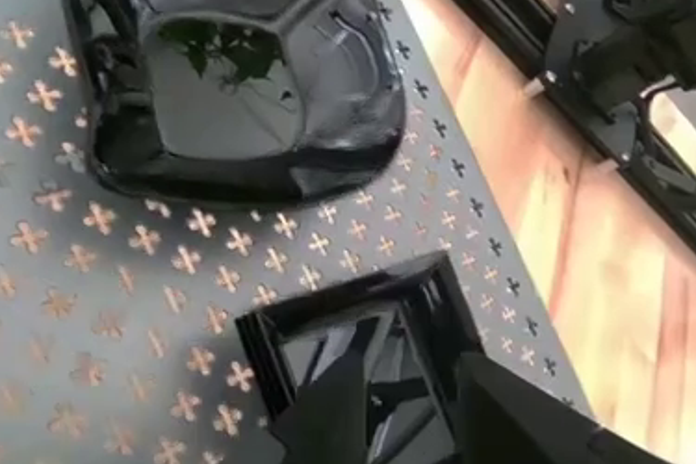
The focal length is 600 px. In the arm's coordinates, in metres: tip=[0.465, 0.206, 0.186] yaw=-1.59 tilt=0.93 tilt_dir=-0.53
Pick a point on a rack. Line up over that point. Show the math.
Rack: pixel (463, 322)
Where the gripper would land: (282, 432)
Error right in the picture ~ 0.040 m
Error up in the picture ~ 0.030 m
Picture right, in the arm's axes = (cos(yaw), sin(yaw)) = (cos(-1.59), sin(-1.59)) = (-0.019, -1.000)
Picture up, in the arm's axes = (-sin(yaw), cos(yaw)) = (1.000, -0.019)
Move = error right * picture right + error up * picture up = 0.040 * (-0.019, -1.000) + 0.030 * (1.000, -0.019) = (0.029, -0.041) m
Target = tip + move = (0.465, 0.206) + (0.029, -0.041) = (0.494, 0.165) m
Length of the move = sqrt(0.029**2 + (-0.041)**2) = 0.050 m
Already lined up (within 0.02 m)? 0.050 >= 0.02, so no
